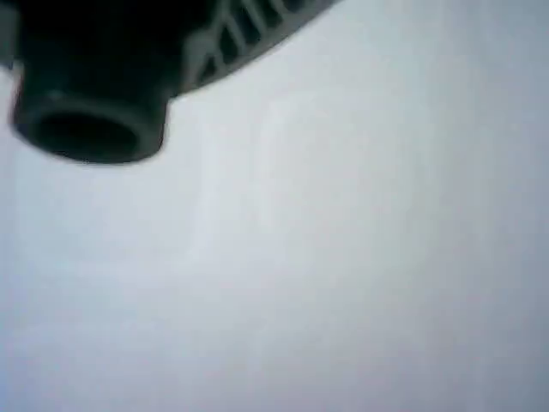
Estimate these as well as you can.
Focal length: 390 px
sensor-to-surface at (468,238) distance:
26.8 centimeters
dist the surface at (468,238) to the surface at (522,225):
3.9 centimeters
the surface at (231,86) distance to camera:
25.3 centimeters
